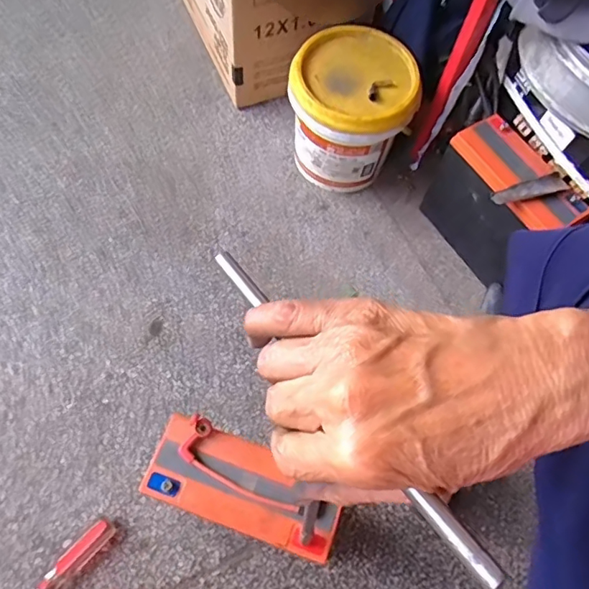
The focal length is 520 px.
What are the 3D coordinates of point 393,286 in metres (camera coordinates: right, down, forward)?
(0.146, -0.012, 0.774)

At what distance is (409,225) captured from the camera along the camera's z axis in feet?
2.709

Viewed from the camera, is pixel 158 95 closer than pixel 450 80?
No

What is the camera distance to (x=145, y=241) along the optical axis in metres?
0.778

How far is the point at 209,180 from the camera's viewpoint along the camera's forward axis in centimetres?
83.9

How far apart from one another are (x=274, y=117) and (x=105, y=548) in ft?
2.279

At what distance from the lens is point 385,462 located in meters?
0.186

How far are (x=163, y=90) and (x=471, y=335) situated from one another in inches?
33.84

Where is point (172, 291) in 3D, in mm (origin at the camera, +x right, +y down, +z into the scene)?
(-175, -4, 747)

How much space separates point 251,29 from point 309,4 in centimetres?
9.4

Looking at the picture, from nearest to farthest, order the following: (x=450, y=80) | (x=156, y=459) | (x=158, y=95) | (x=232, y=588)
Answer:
(x=156, y=459)
(x=232, y=588)
(x=450, y=80)
(x=158, y=95)

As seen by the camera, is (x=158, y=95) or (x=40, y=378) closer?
(x=40, y=378)

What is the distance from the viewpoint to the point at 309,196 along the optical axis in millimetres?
836

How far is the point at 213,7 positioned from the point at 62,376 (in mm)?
605

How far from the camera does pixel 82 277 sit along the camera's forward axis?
29.38 inches

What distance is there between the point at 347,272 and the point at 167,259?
267 millimetres

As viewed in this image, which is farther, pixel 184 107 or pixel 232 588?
pixel 184 107

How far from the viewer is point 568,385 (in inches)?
7.59

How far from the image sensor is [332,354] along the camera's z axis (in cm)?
20.5

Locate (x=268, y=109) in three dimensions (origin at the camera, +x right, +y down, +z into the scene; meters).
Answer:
(-0.046, -0.322, 0.912)

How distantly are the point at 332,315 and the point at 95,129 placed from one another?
791 mm

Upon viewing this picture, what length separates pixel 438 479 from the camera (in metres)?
0.192

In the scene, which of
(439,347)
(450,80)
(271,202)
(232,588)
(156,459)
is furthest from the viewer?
(271,202)
